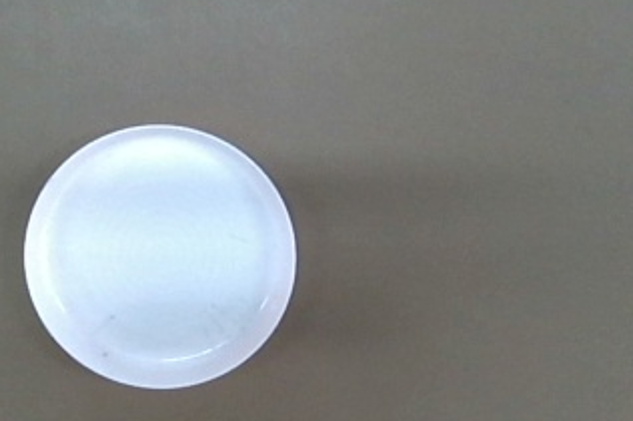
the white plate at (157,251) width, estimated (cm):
18.4
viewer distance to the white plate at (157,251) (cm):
54.3
